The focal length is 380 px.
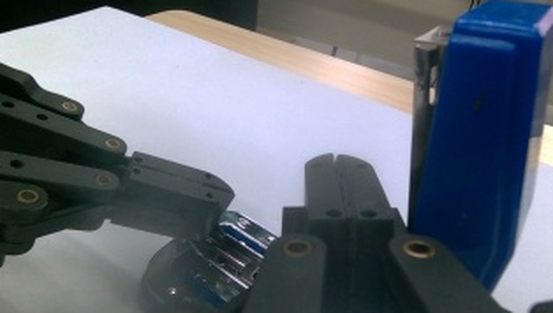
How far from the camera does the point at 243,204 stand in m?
0.210

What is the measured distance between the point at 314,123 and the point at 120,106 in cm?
14.2

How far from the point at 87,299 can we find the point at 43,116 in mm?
78

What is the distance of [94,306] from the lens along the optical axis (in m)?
0.162

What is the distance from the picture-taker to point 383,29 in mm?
1322

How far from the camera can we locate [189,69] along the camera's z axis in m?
0.337

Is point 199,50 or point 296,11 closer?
point 199,50

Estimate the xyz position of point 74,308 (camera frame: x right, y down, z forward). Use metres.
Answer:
(-0.083, 0.063, 0.161)

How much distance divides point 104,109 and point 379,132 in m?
0.197

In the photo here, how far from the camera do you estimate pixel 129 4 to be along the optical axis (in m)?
0.861

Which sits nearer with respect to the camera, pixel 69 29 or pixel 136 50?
pixel 136 50

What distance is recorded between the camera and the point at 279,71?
0.339 meters

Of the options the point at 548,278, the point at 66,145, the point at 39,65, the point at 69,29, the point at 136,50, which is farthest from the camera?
the point at 69,29

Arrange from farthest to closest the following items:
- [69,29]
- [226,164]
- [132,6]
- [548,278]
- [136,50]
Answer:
[132,6] > [69,29] > [136,50] > [226,164] > [548,278]

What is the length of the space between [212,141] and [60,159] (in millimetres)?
120

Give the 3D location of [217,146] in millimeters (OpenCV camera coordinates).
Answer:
(-38, -6, 251)

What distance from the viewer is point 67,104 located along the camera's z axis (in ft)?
0.490

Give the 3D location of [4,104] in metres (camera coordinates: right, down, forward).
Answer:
(-0.092, -0.018, 0.135)

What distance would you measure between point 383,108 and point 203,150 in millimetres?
140

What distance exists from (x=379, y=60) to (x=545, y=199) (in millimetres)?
1257

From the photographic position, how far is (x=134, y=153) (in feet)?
0.467

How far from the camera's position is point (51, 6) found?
0.746m

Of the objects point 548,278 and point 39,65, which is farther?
point 39,65
